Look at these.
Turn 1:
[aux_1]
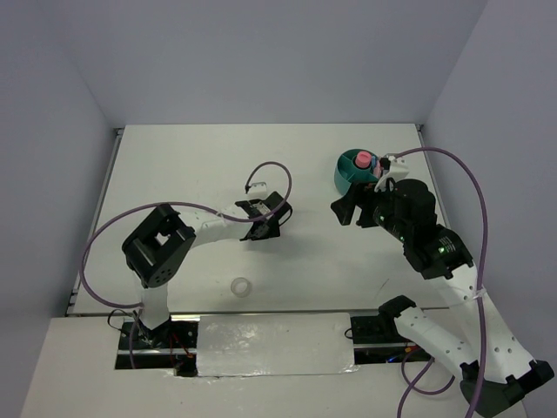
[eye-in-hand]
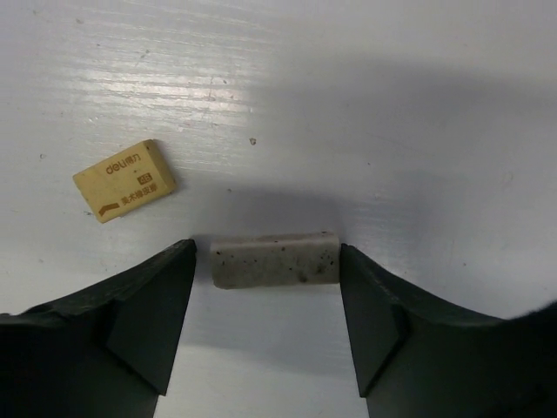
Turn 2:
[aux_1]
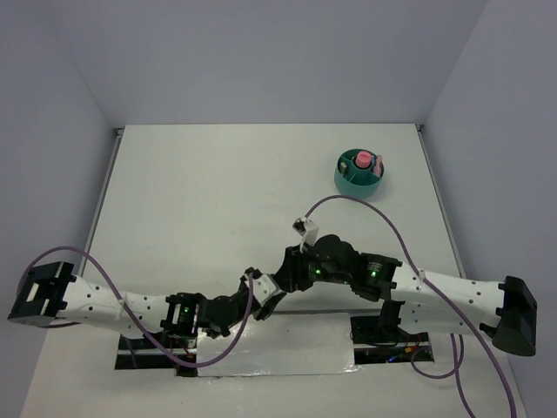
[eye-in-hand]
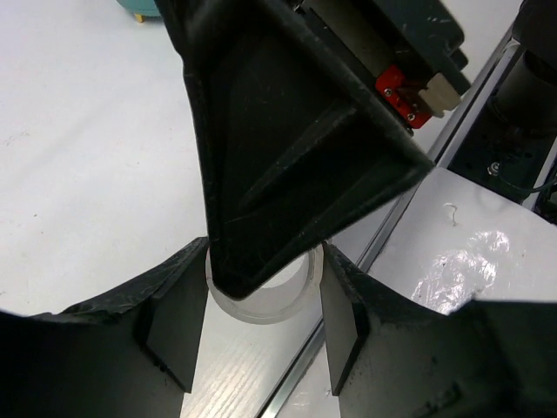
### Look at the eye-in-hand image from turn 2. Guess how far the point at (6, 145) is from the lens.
From where the picture was taken, the point at (6, 145) is about 14.8 inches away.

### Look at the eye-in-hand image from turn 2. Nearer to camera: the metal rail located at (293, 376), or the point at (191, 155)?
Of the point at (191, 155) and the metal rail located at (293, 376), the one nearer the lens is the metal rail located at (293, 376).

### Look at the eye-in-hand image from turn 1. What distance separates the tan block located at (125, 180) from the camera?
The z-distance from the camera to the tan block located at (125, 180) is 5.1 inches.

